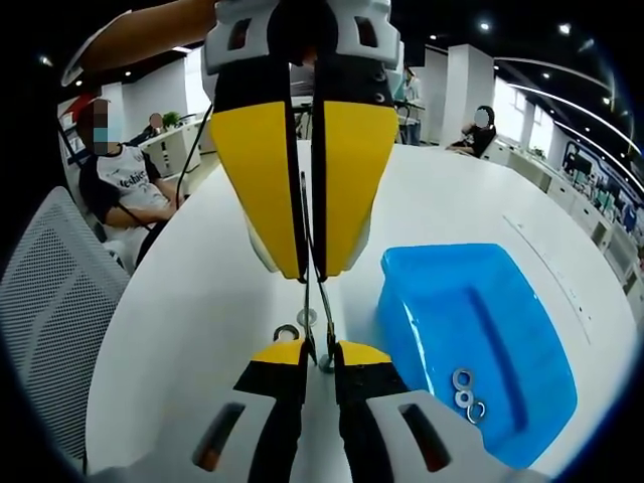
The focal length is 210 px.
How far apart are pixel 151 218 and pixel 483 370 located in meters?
0.884

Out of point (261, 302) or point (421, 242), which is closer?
point (261, 302)

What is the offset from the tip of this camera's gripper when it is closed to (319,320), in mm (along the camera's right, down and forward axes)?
(-8, -6, 28)

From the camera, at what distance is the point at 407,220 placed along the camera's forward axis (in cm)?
26.1

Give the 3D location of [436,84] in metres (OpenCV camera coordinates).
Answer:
(2.297, -3.331, 2.958)

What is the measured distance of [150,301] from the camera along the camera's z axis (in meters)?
0.151

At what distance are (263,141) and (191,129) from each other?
3730mm

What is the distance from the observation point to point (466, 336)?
132mm

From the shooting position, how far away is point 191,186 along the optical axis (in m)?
2.235

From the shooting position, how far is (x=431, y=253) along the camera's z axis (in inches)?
5.39

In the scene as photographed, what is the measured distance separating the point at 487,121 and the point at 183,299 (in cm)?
245.7

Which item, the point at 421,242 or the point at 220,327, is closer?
the point at 220,327

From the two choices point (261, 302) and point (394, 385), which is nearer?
point (394, 385)

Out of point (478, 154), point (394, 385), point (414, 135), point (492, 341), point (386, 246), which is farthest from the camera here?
point (414, 135)

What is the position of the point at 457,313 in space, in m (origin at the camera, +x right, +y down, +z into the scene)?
(0.114, 0.058, 0.150)

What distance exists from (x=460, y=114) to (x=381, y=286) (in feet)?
14.041

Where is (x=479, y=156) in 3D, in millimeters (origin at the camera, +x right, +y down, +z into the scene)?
(1548, -894, 1567)

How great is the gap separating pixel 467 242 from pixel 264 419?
280 millimetres

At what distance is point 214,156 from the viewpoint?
3.269m

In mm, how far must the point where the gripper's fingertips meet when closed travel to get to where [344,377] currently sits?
56

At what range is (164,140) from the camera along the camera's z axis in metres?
2.314

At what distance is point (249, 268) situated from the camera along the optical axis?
7.62 inches

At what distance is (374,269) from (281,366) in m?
0.138

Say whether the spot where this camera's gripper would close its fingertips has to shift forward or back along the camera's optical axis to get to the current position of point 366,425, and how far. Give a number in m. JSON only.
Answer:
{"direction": "back", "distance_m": 0.080}

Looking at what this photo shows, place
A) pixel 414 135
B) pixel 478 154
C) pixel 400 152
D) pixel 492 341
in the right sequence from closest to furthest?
pixel 492 341 < pixel 400 152 < pixel 478 154 < pixel 414 135

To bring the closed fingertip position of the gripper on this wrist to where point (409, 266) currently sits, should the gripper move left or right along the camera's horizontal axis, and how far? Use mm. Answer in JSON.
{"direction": "right", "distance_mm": 55}

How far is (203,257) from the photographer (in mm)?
203
